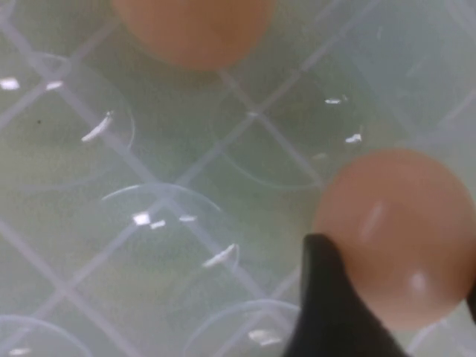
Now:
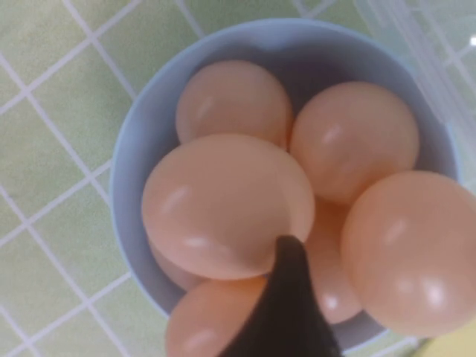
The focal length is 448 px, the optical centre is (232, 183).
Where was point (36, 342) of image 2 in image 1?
out of view
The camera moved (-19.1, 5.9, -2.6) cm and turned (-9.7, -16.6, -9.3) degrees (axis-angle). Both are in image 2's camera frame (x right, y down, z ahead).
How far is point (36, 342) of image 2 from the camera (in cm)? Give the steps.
In image 1: out of view, so can't triangulate
Depth ≈ 23.8 cm
